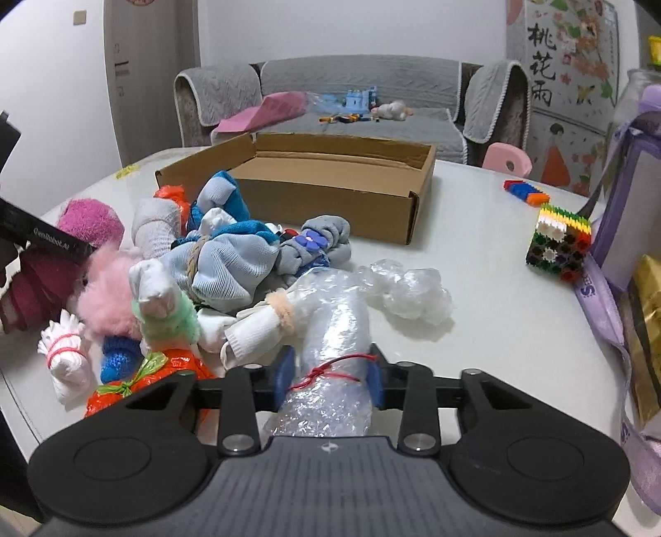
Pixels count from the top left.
1. camera distance: the blue-orange block strip at (x=527, y=192) less than the coloured block cube at (x=558, y=244)? Yes or no?
No.
2. How much distance separates the camera from the spot at (x=488, y=388)?
79mm.
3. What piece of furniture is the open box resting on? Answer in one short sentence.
The open box is resting on a white table.
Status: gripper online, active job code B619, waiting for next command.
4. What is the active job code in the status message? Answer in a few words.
B619
5. Identify whichever of the grey sofa at (x=351, y=74) and the bubble-wrap roll at (x=331, y=331) lies farther from the camera.
The grey sofa.
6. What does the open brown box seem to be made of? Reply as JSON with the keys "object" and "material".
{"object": "open brown box", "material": "cardboard"}
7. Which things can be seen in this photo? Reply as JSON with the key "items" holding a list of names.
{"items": ["black gripper", "white table", "open box", "pile of tied fabric bundles", "bubble wrap tied with red string", "multicoloured block cube", "strip of blocks", "sofa", "pink chair", "purple strap", "wall poster", "door"]}
